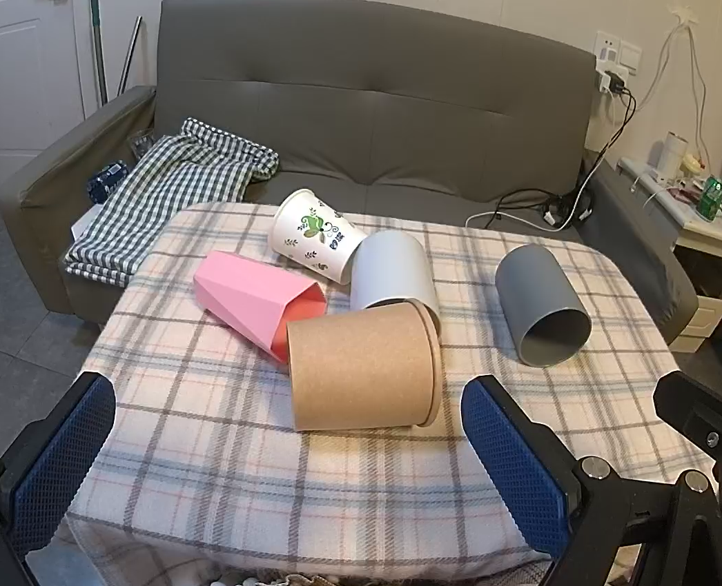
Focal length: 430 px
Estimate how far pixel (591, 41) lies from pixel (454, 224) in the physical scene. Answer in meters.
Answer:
The distance separating pixel (454, 224) and pixel (591, 41) is roughly 0.692m.
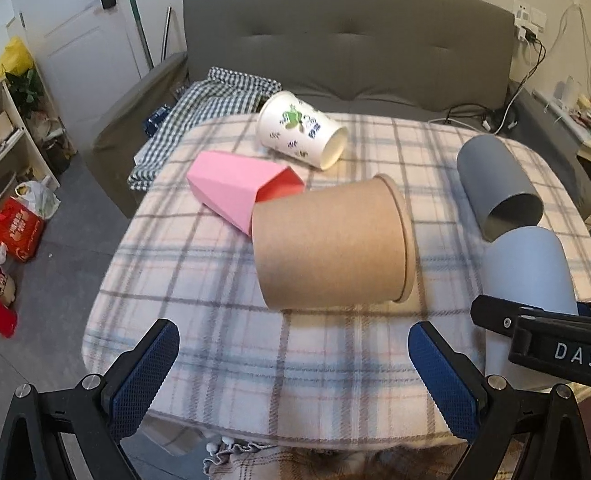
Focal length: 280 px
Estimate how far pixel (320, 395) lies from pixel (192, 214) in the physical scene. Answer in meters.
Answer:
The distance separating pixel (192, 214) and pixel (320, 395) is roughly 0.202m.
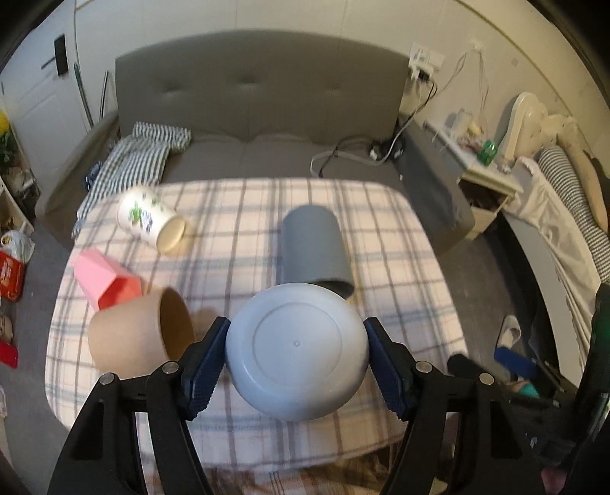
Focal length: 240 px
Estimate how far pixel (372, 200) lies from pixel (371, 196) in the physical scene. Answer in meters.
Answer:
The distance separating pixel (371, 196) and pixel (372, 200) is roughly 0.010m.
